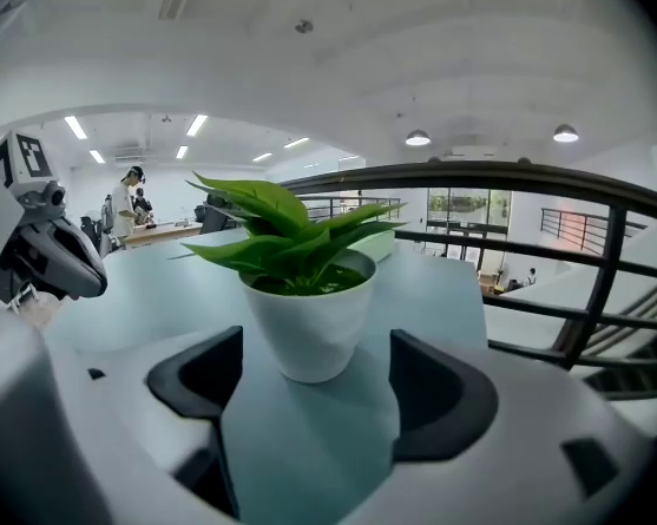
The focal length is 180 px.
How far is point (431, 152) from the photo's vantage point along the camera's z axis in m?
5.077

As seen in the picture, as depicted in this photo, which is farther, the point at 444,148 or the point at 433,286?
the point at 444,148

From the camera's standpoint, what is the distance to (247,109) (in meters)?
1.772

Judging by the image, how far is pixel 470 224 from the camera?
580.0 centimetres

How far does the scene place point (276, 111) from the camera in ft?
6.920

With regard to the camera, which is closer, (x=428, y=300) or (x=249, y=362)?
(x=249, y=362)

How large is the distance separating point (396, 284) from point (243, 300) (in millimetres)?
262

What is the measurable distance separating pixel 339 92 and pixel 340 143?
1150 mm

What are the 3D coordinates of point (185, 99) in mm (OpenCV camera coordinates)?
(-1625, -1848, 1167)

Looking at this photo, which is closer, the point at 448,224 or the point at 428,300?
the point at 428,300

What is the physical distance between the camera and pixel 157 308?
0.219m

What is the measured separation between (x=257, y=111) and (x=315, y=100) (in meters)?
1.326

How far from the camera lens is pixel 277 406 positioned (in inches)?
4.59

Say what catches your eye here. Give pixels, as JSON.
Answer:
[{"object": "small white pot", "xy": [310, 322]}]

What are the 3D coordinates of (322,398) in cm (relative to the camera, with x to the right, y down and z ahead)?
(-0.3, 10.9, 12.6)

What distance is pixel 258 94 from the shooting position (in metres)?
1.791

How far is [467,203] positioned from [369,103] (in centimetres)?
500.8

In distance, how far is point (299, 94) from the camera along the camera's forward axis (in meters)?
2.254
